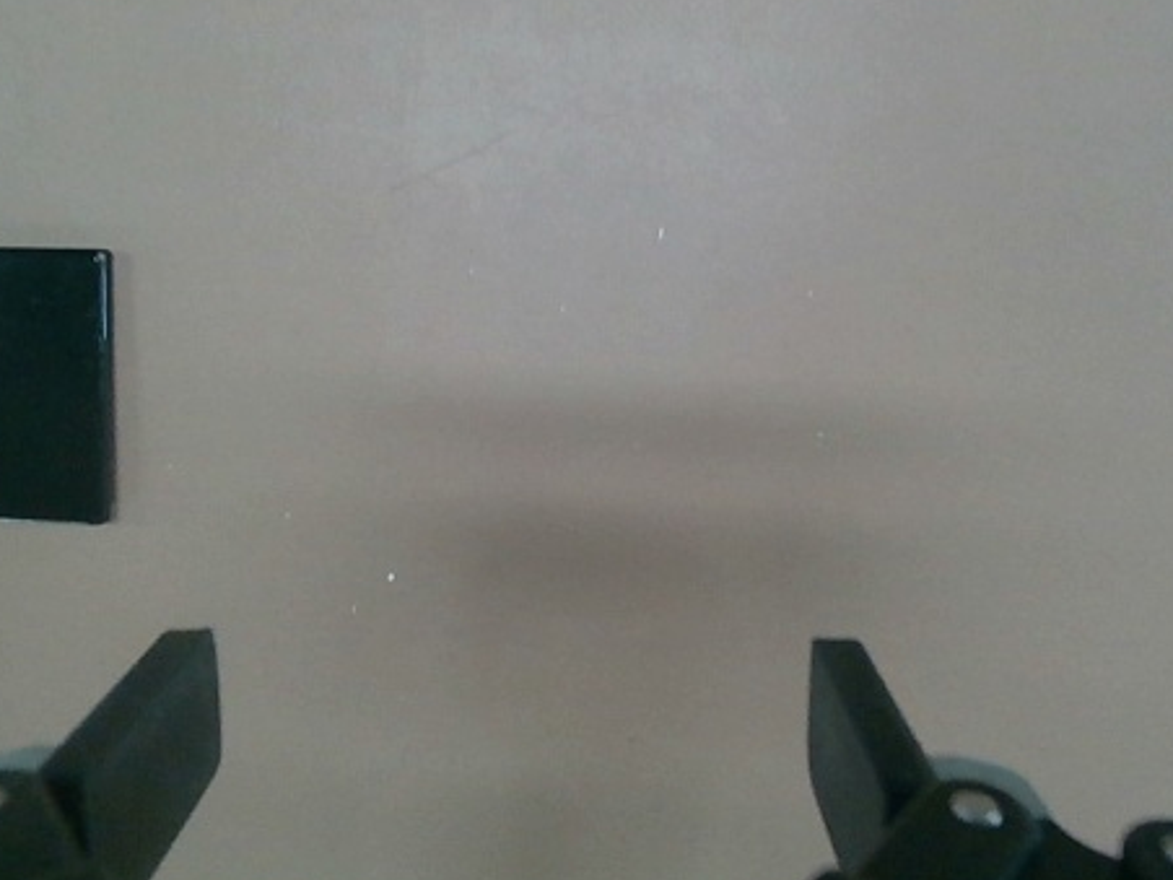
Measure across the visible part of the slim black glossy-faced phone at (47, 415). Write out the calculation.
True size ≈ 15.5 cm
Opposite edges: (45, 249), (49, 519)
Size in the image = √((49 − 45)² + (519 − 249)²) = 270 px
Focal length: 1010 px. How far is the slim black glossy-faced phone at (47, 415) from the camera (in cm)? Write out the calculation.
Depth = focal length × true size / size in the image = 1010 × 15.5 / 270 = 58.0 cm
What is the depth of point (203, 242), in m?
0.566
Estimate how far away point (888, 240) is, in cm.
55.9
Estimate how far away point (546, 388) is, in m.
0.569
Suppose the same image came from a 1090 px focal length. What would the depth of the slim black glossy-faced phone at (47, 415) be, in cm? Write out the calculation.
Depth = focal length × true size / size in the image = 1090 × 15.5 / 270 = 62.6 cm
